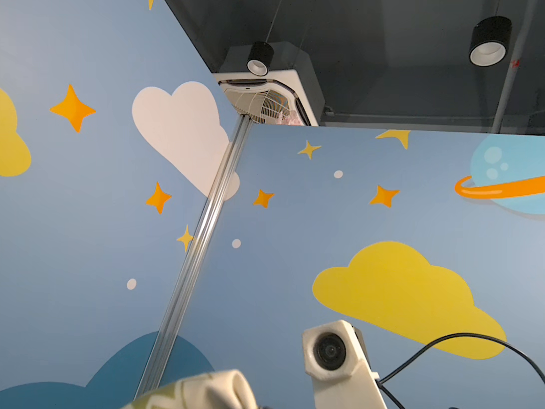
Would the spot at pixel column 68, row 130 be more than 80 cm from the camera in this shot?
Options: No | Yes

No

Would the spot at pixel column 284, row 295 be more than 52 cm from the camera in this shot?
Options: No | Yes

Yes

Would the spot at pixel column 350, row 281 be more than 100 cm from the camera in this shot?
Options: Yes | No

No

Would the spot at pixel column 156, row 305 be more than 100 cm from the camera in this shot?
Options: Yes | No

No

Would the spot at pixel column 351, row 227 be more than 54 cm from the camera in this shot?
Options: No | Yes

Yes

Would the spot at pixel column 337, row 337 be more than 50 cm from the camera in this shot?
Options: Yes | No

No

